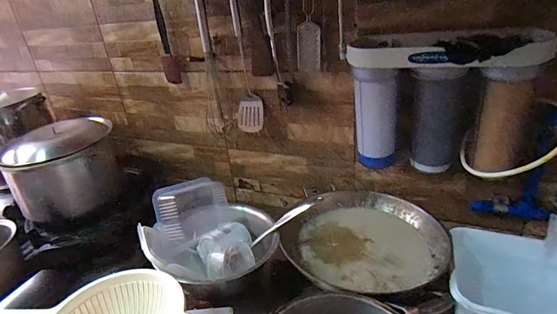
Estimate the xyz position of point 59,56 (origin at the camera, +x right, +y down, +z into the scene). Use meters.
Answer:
(-0.759, -0.347, 1.137)

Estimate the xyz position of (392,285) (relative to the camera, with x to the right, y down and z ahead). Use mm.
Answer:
(221, 249, 680)

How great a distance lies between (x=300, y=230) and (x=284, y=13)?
51.3 cm

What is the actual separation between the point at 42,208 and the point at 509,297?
106.4 centimetres

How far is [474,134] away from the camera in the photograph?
0.70 metres

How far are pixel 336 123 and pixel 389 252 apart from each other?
0.33 metres

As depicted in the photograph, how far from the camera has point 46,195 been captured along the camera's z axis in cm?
82.8

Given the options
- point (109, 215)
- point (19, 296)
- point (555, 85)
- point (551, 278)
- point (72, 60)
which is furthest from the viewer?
point (72, 60)

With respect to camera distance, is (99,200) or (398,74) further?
(99,200)

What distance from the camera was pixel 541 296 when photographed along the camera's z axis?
26.96 inches

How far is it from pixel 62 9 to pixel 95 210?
636 mm

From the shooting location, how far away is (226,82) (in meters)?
0.93

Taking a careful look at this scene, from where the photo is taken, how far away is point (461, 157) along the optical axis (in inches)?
29.07

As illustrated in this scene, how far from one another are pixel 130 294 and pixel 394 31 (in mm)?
737

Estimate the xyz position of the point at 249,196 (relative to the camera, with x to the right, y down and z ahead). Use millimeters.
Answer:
(-93, 125, 1096)

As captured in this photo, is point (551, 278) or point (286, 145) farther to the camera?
point (286, 145)

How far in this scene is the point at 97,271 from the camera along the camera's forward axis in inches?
35.72

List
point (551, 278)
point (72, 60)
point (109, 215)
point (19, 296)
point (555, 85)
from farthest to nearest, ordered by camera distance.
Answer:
1. point (72, 60)
2. point (109, 215)
3. point (19, 296)
4. point (551, 278)
5. point (555, 85)

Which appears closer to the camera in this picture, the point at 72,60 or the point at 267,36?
the point at 267,36

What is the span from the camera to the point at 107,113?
1180 mm

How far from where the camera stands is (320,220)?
86.6 cm

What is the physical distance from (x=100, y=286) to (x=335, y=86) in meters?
0.65

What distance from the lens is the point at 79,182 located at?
87.6cm
